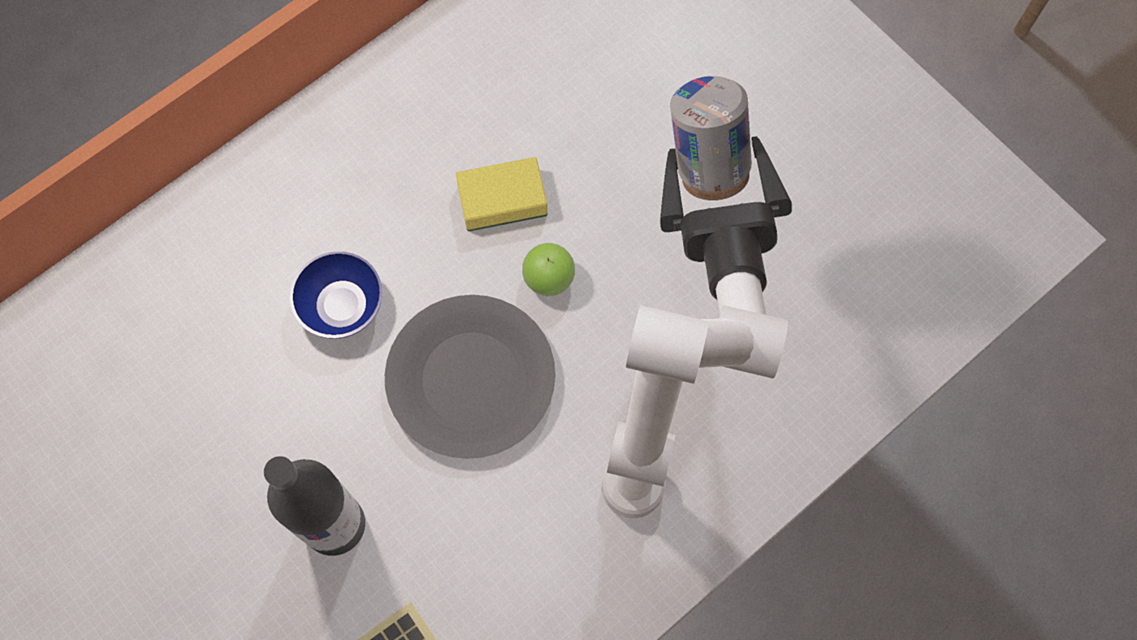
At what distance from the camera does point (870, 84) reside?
1691 mm

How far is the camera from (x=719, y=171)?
135.1 cm

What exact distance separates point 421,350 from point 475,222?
0.591ft

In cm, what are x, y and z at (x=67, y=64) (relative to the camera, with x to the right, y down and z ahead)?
(-98.6, -50.2, 244.1)

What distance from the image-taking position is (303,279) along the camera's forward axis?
156.8cm

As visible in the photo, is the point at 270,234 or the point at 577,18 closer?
the point at 270,234

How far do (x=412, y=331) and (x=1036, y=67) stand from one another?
4.957 ft

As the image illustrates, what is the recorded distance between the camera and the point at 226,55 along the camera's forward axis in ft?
5.044

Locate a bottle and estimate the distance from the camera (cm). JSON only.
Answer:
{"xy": [313, 505], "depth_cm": 128.6}

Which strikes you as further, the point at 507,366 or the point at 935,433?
the point at 935,433

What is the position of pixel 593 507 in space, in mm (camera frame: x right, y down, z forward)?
(30, 226, 1501)

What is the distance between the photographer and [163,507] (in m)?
1.501

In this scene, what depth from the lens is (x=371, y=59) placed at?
170.3 cm

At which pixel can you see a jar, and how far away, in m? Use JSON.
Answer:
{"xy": [712, 136], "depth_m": 1.313}

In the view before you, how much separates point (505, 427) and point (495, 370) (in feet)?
0.251

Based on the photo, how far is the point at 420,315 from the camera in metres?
1.561

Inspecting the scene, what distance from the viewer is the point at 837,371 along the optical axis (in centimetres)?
155.7

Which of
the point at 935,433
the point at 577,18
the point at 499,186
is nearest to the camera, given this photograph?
the point at 499,186

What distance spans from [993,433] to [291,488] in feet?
4.627
